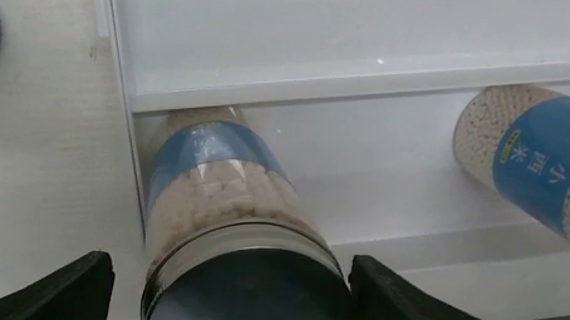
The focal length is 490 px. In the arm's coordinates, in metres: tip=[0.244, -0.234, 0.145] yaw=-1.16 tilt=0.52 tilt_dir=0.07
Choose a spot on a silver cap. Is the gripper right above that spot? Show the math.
Silver cap: pixel (237, 318)
Spot straight below the gripper: (228, 264)
Offset right in the image ≈ -0.002 m
Offset up in the image ≈ -0.001 m
Image right, in the arm's axes = (cos(yaw), sin(yaw)) = (cos(-1.16), sin(-1.16)) = (0.399, -0.917)
Image up, in the arm's axes = (-sin(yaw), cos(yaw)) = (0.917, 0.399)
Move = offset right × image right + offset up × image up = -0.002 × (0.399, -0.917) + (-0.001) × (0.917, 0.399) = (-0.002, 0.001) m
New position = tip + move = (0.244, -0.234) + (-0.002, 0.001) = (0.242, -0.233) m
Distance to move = √((-0.002)² + 0.001²) = 0.002 m
Lined up (within 0.02 m)? 0.002 < 0.02, so yes
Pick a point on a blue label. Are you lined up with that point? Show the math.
Blue label: pixel (558, 173)
Spot straight below the gripper: (228, 264)
Offset right in the image ≈ 0.148 m
Offset up in the image ≈ 0.005 m
Image right, in the arm's axes = (cos(yaw), sin(yaw)) = (cos(-1.16), sin(-1.16)) = (0.399, -0.917)
Image up, in the arm's axes = (-sin(yaw), cos(yaw)) = (0.917, 0.399)
Move = offset right × image right + offset up × image up = 0.148 × (0.399, -0.917) + 0.005 × (0.917, 0.399) = (0.064, -0.134) m
New position = tip + move = (0.244, -0.234) + (0.064, -0.134) = (0.308, -0.368) m
Distance to move = √(0.064² + (-0.134)²) = 0.148 m
Lined up (within 0.02 m)? 0.148 ≥ 0.02, so no
